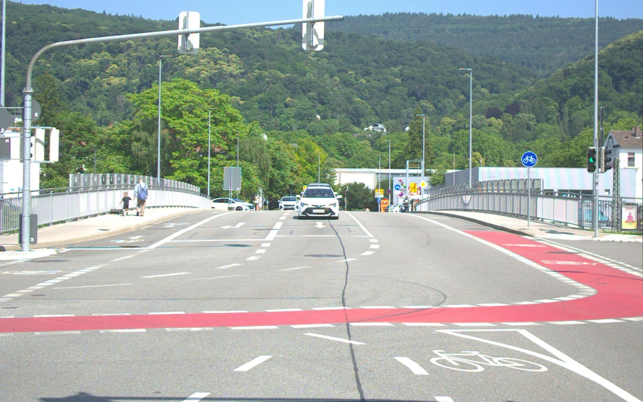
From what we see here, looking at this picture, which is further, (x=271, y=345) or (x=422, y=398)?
(x=271, y=345)

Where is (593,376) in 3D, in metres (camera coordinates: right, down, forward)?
(2.40, 1.56, 10.05)

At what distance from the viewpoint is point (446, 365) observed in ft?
33.9

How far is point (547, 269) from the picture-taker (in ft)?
80.8

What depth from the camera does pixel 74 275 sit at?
20937mm

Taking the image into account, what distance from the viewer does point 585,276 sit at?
22777 millimetres

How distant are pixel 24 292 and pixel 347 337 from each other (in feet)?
23.0

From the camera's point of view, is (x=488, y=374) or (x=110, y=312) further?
(x=110, y=312)

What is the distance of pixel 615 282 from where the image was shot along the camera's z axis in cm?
2189

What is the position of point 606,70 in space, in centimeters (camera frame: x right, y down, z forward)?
(1056, -463, 4222)

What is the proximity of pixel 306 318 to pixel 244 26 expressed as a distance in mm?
15563

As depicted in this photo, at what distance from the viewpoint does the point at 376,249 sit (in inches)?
1189

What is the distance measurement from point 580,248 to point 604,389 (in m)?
23.8

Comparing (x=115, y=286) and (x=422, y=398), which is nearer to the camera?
(x=422, y=398)

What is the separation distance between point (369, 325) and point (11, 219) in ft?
81.3

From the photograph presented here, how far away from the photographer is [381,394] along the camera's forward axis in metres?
8.67

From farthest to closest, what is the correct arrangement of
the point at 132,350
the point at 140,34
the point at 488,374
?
the point at 140,34 > the point at 132,350 > the point at 488,374

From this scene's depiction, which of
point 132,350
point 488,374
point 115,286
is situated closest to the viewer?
point 488,374

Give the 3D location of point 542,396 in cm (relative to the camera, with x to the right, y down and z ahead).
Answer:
(172, 153, 885)

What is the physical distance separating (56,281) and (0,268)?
13.7 feet

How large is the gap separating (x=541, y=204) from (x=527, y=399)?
4470 cm

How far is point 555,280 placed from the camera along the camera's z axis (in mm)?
21789

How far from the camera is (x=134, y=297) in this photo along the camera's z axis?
16578mm
